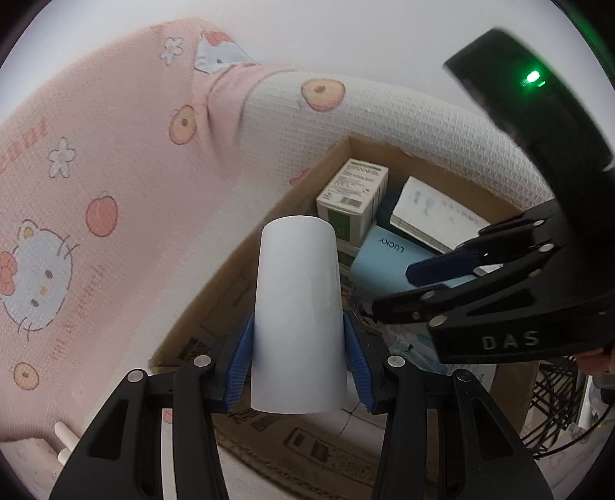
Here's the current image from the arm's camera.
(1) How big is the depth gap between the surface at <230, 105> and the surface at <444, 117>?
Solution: 12cm
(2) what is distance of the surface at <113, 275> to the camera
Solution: 32cm
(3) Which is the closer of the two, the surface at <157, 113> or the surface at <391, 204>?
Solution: the surface at <391, 204>
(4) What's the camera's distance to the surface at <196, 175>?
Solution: 41cm
